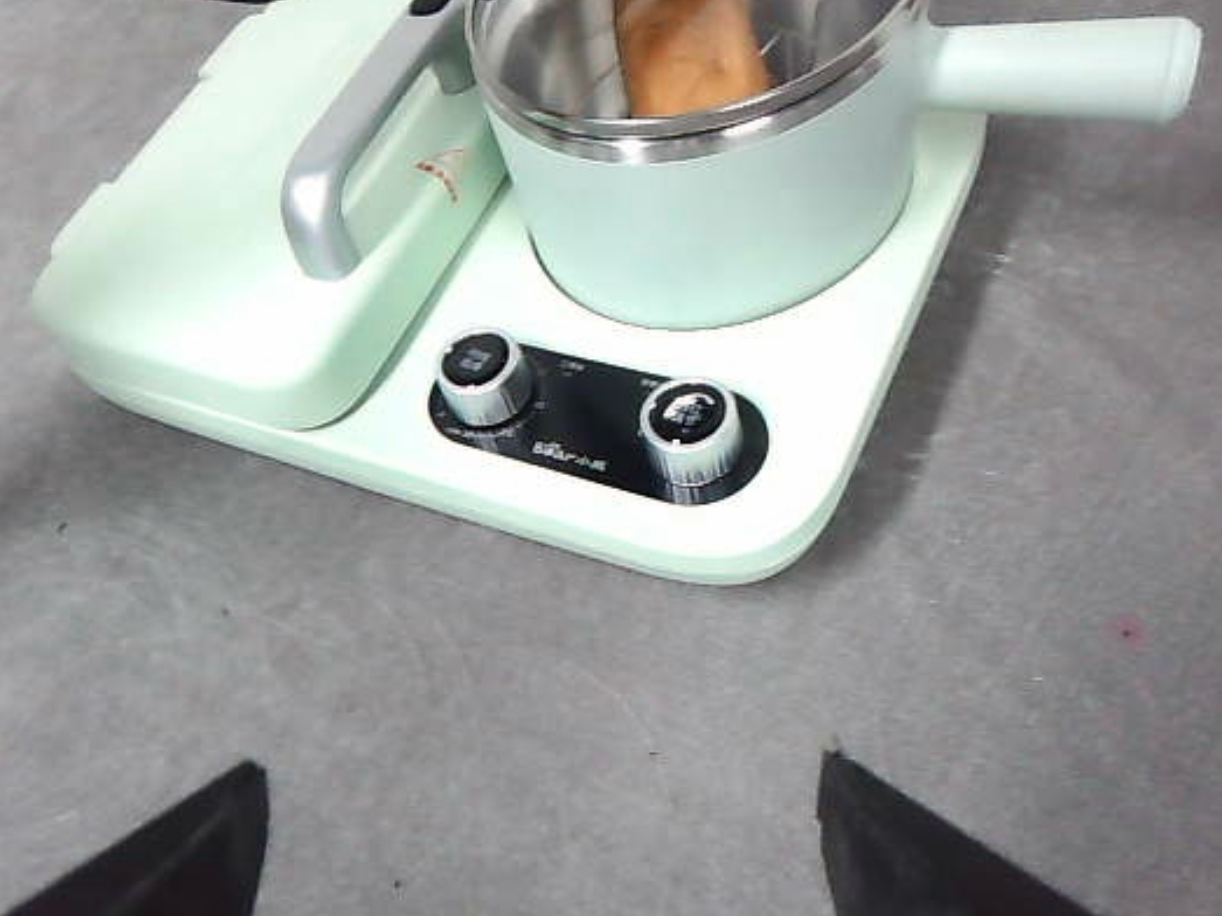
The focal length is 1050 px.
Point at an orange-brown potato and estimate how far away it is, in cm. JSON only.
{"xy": [695, 43], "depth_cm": 35.9}
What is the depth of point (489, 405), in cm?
39.1
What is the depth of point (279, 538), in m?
0.47
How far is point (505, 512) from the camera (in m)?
0.39
